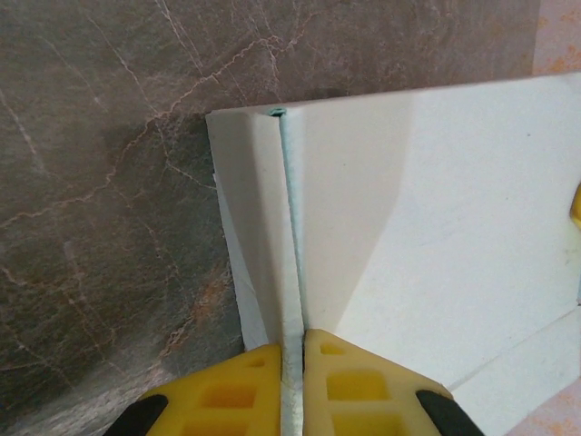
**Question:** Say the depth of the point at (x=261, y=417).
1) 128 mm
2) 59 mm
**Answer:** 2

**Question:** Say the depth of the paper box near (x=437, y=227).
1) 410 mm
2) 105 mm
3) 207 mm
4) 53 mm
**Answer:** 2

**Question:** Say the depth of the point at (x=473, y=309).
1) 273 mm
2) 126 mm
3) 592 mm
4) 1284 mm
**Answer:** 2

**Question:** Say the depth of the point at (x=26, y=123).
1) 74 mm
2) 51 mm
3) 105 mm
**Answer:** 1

